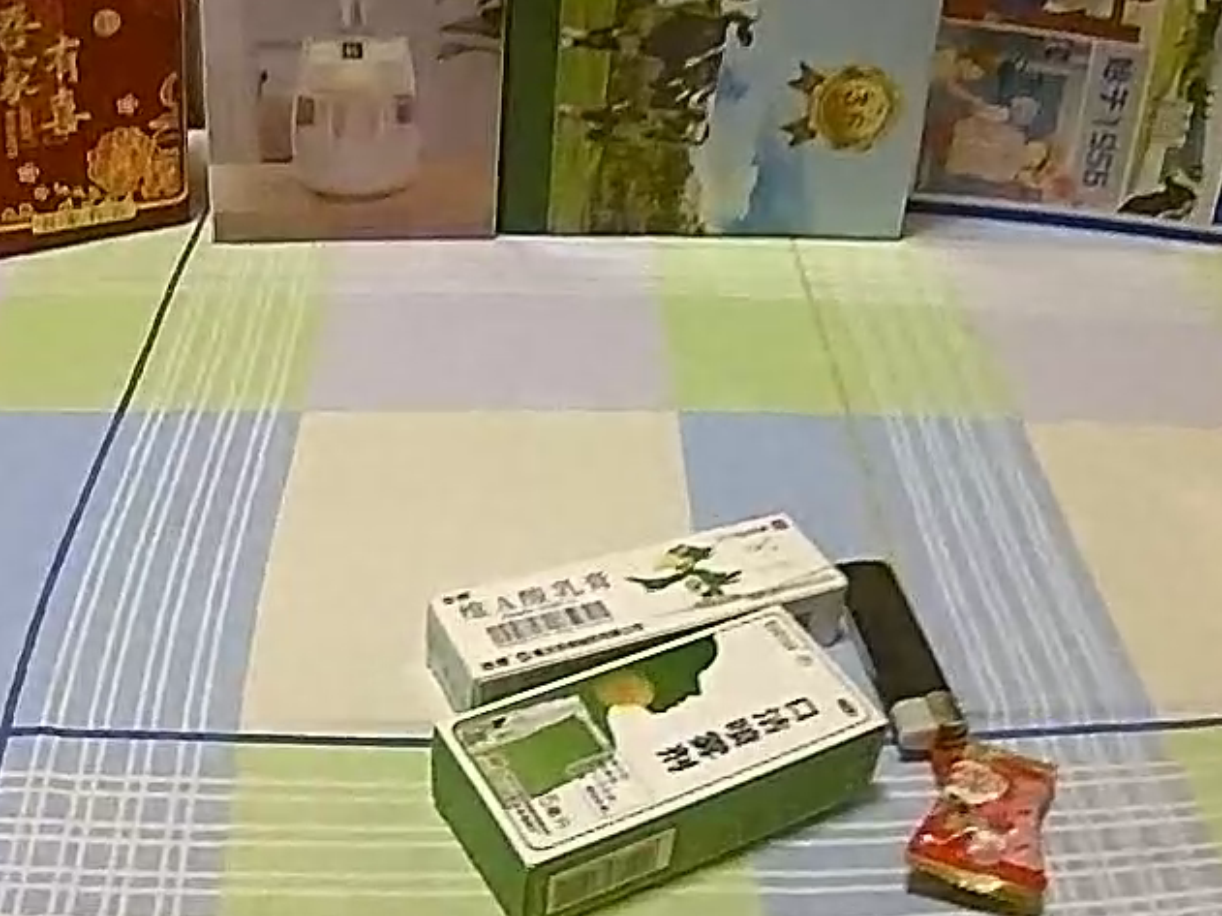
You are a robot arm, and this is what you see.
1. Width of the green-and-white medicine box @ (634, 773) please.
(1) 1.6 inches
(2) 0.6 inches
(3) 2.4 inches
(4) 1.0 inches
3
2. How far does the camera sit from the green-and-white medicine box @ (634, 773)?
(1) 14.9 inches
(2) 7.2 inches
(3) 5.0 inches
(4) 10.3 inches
1
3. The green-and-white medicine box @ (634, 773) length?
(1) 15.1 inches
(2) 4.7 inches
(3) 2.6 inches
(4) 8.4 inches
2
